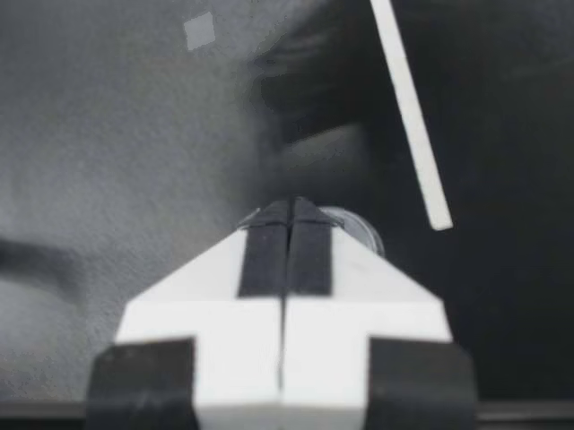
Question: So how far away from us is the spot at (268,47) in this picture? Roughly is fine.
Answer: 33 cm

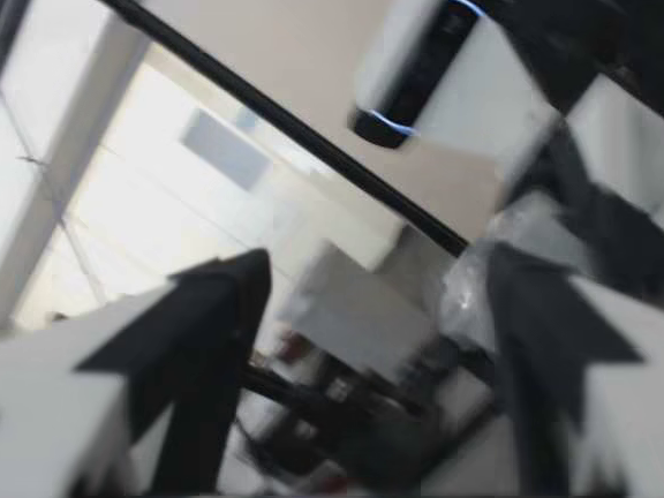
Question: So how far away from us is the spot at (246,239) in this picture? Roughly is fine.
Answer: 307 cm

